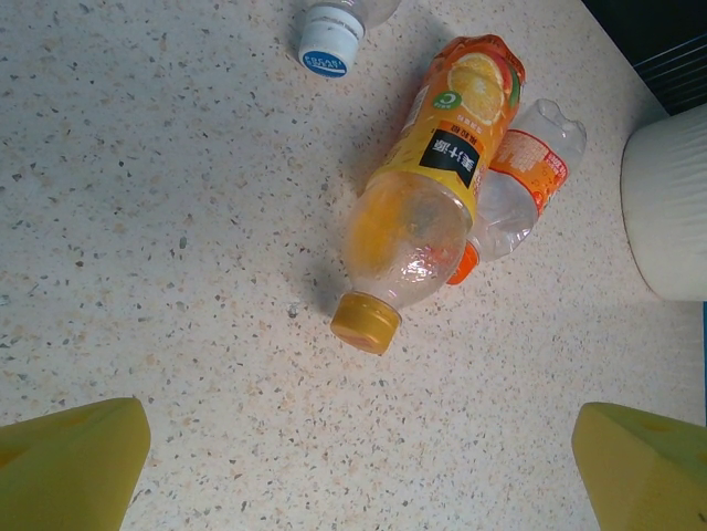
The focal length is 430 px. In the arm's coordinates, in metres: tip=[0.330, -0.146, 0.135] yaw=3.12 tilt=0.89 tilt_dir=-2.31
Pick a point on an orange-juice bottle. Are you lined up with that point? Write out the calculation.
Orange-juice bottle: at (411, 220)
Going straight down, the gripper lands at: (187, 376)
Offset right in the image: about 0.082 m
Offset up in the image: about 0.072 m
Image right, in the arm's axes = (cos(yaw), sin(yaw)) = (cos(3.12), sin(3.12)) = (-1.000, 0.022)
Image up, in the arm's axes = (-sin(yaw), cos(yaw)) = (-0.022, -1.000)
Move = offset right * image right + offset up * image up = 0.082 * (-1.000, 0.022) + 0.072 * (-0.022, -1.000) = (-0.084, -0.070) m
Target = tip + move = (0.330, -0.146) + (-0.084, -0.070) = (0.246, -0.216) m
Length of the move = sqrt((-0.084)^2 + (-0.070)^2) = 0.109 m
Lined up (within 0.02 m)? 0.109 >= 0.02, so no
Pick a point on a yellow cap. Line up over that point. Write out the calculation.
Yellow cap: at (365, 321)
Going straight down, the gripper lands at: (187, 376)
Offset right in the image: about 0.064 m
Offset up in the image: about 0.024 m
Image right, in the arm's axes = (cos(yaw), sin(yaw)) = (cos(3.12), sin(3.12)) = (-1.000, 0.022)
Image up, in the arm's axes = (-sin(yaw), cos(yaw)) = (-0.022, -1.000)
Move = offset right * image right + offset up * image up = 0.064 * (-1.000, 0.022) + 0.024 * (-0.022, -1.000) = (-0.065, -0.023) m
Target = tip + move = (0.330, -0.146) + (-0.065, -0.023) = (0.265, -0.169) m
Length of the move = sqrt((-0.065)^2 + (-0.023)^2) = 0.069 m
Lined up before moving (within 0.02 m)? 0.069 >= 0.02, so no
